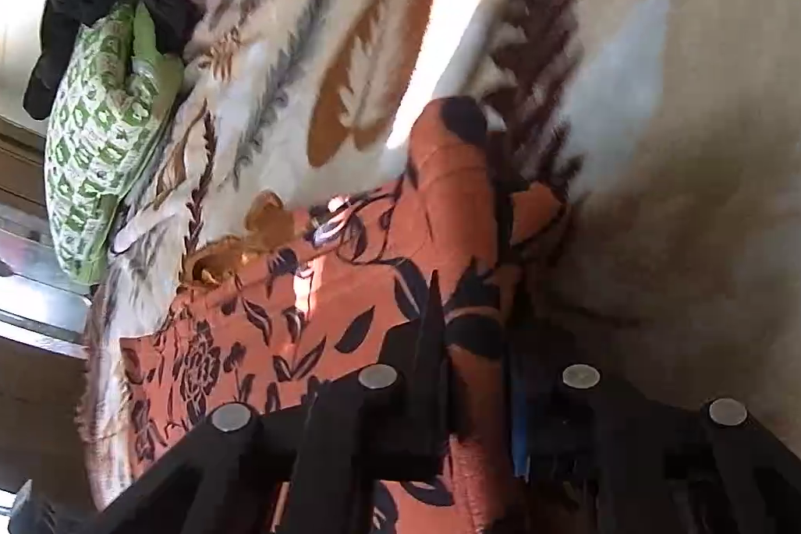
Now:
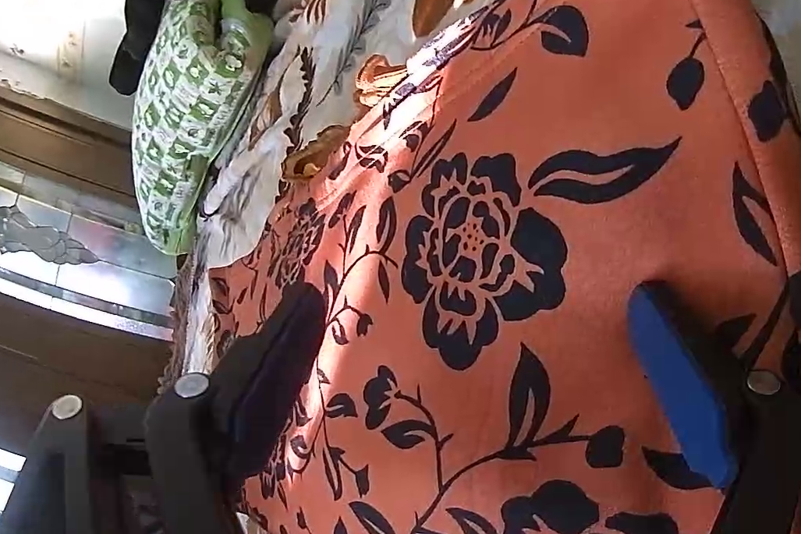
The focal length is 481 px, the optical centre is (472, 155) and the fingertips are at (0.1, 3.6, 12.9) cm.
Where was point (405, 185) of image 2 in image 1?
[287, 380]
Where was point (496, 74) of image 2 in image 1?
[358, 300]
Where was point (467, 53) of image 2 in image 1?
[334, 256]
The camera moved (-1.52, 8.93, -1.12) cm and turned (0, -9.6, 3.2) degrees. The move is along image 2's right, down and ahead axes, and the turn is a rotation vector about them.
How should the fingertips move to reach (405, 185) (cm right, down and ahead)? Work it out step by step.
Same point in image 1: (287, 380)
Lens distortion: too large to triangulate
Depth by eye ≈ 20.2 cm
Right of the camera = (x - centre x) × depth / focal length = (405 - 472) × 20.2 / 481 = -2.8 cm
Down from the camera = (y - centre y) × depth / focal length = (185 - 155) × 20.2 / 481 = 1.3 cm
From the fingertips = (right, down, depth) - fingertips = (-2.8, 1.3, 20.2) - (0.1, 3.6, 12.9) = (-2.9, -2.3, 7.3) cm
Would closing now pinch that exact spot? no
